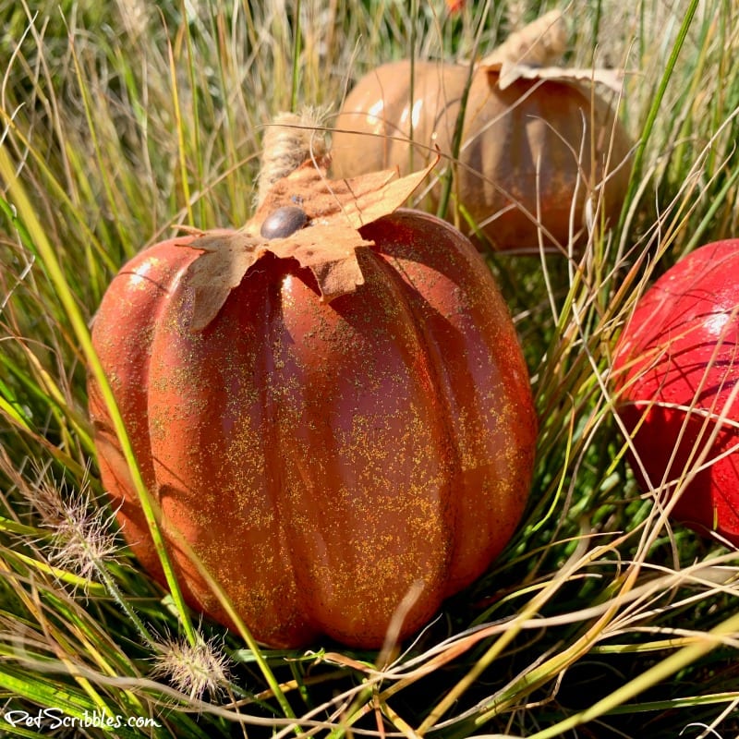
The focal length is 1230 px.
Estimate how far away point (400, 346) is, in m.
0.397
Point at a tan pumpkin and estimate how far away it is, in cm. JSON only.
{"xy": [498, 151], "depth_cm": 56.6}
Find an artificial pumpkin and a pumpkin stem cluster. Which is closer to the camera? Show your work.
Artificial pumpkin: pixel (318, 411), depth ≈ 39.2 cm
Pumpkin stem cluster: pixel (290, 146), depth ≈ 44.8 cm
Depths: 39.2 < 44.8
Closer to the camera: artificial pumpkin
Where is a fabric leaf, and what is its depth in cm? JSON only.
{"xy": [306, 241], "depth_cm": 40.3}
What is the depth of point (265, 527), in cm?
40.1
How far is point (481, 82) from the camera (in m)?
0.578
